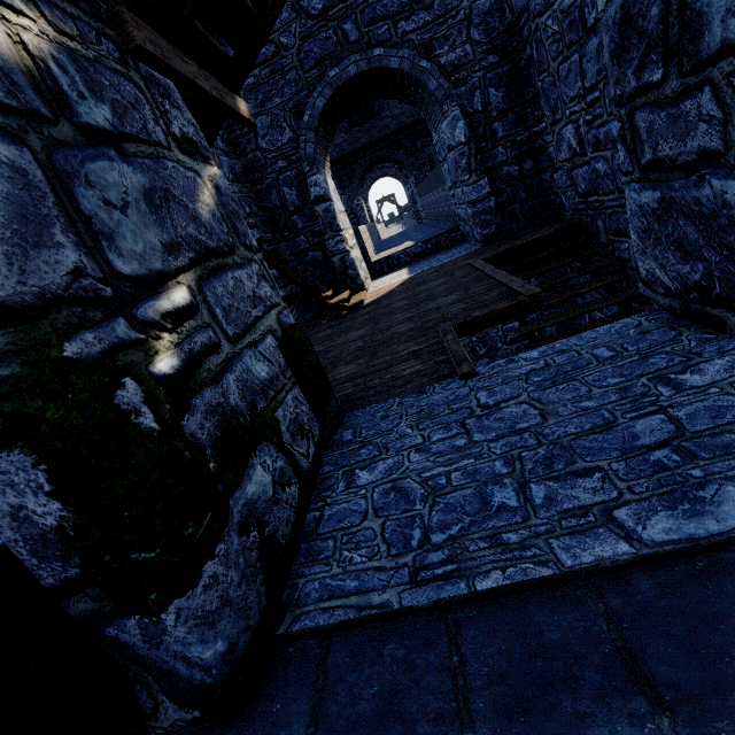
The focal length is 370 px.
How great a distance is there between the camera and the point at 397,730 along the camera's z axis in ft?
3.90

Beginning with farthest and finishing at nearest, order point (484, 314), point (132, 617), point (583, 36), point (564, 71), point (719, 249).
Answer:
1. point (564, 71)
2. point (583, 36)
3. point (484, 314)
4. point (719, 249)
5. point (132, 617)

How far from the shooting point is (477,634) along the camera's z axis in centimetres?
135

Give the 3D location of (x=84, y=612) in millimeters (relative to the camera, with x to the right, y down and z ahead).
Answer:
(-1021, 884, 1325)

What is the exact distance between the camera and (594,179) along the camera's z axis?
6047 millimetres

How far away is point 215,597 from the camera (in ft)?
4.64

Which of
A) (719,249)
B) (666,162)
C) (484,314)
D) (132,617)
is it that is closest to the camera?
(132,617)

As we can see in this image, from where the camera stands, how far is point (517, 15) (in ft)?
21.6

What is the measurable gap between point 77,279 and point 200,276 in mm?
791

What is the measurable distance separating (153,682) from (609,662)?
65.4 inches

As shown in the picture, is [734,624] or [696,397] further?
[696,397]

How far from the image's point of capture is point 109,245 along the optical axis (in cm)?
149

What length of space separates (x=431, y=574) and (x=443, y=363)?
219 centimetres

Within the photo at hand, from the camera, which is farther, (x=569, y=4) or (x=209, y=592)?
(x=569, y=4)

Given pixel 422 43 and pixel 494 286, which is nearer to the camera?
pixel 494 286

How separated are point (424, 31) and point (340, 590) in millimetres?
9296

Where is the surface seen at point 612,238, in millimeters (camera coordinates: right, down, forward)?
(4081, -2151, 6117)

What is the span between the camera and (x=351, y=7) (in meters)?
6.99

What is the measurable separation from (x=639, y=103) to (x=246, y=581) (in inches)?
138

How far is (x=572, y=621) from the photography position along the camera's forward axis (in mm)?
1268

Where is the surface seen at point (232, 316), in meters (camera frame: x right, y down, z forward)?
(-0.82, -0.31, 2.24)

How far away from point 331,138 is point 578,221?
631 cm

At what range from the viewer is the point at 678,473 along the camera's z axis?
5.17 ft
